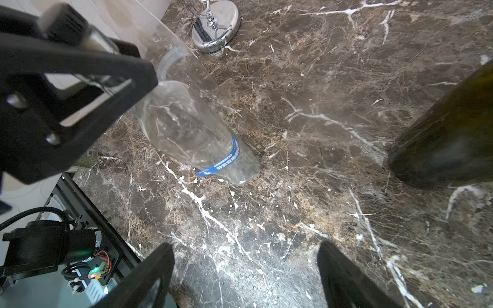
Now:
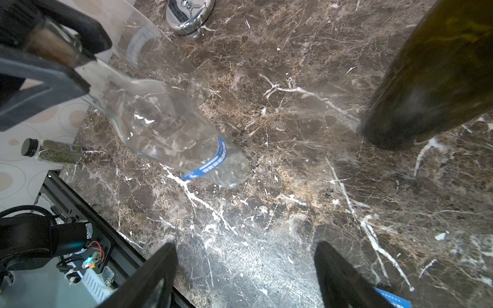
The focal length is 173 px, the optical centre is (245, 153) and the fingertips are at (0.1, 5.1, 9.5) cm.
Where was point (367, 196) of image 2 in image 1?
[394, 235]
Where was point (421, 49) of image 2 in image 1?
[474, 101]
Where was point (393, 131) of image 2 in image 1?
[426, 172]
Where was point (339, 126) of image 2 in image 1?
[364, 158]
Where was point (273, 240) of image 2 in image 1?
[290, 271]
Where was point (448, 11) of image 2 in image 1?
out of view
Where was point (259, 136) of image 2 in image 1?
[279, 159]
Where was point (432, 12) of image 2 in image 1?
[487, 69]
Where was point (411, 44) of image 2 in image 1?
[462, 94]
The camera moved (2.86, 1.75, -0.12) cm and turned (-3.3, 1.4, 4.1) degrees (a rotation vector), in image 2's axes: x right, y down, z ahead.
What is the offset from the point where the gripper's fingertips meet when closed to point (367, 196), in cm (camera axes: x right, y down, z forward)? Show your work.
Match in image 1: (394, 235)
Lens distortion: small
With the camera's turn undone = (394, 235) rotated by (3.3, -1.4, -4.1) degrees = (388, 211)
Shift in x = 388 - 367 = 21 px
Pixels from centre = 388 - 245 = 143 px
Depth = (focal length · move right - pixels from centre · move ahead) / shift = (173 · 2.86 - 143 · (-0.12)) / 21 = (494.78 - (-17.16)) / 21 = 511.94 / 21 = 24.4 cm
Right of the camera ≈ 17.2 cm
Down from the camera ≈ 5.8 cm
Offset = (right, down, depth) - fingertips = (17.2, 5.8, 24.4) - (0.1, 5.1, 9.5) = (17.1, 0.7, 14.9) cm
Would closing now pinch that exact spot? no
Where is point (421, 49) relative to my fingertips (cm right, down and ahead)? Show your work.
Match in image 1: (474, 101)
Lens distortion: small
With the camera's turn undone = (474, 101) rotated by (3.3, -1.4, -4.1) degrees = (463, 76)
Shift in x = 463 - 421 = 42 px
Pixels from centre = 463 - 245 = 218 px
Depth = (focal length · move right - pixels from centre · move ahead) / shift = (173 · 2.86 - 218 · (-0.12)) / 42 = (494.78 - (-26.16)) / 42 = 520.94 / 42 = 12.4 cm
Right of the camera ≈ 12.7 cm
Down from the camera ≈ -7.0 cm
Offset = (right, down, depth) - fingertips = (12.7, -7.0, 12.4) - (0.1, 5.1, 9.5) = (12.6, -12.1, 2.9) cm
Would closing now pinch that exact spot? no
